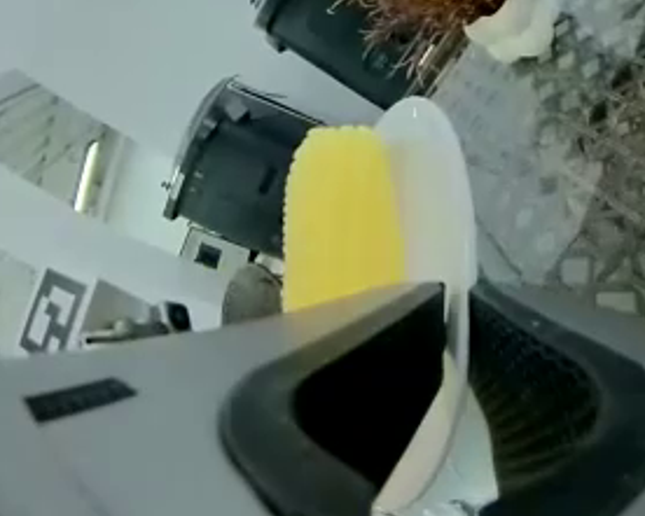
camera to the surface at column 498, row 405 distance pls Approximately 0.10m.
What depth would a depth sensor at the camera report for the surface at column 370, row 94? Approximately 1.33m.
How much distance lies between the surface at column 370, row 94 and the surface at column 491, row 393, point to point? Approximately 1.41m.
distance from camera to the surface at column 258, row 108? Approximately 1.47m.
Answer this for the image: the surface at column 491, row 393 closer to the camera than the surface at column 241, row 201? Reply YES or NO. YES.
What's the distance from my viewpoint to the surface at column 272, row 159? Approximately 1.45m.
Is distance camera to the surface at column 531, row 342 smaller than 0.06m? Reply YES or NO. NO.
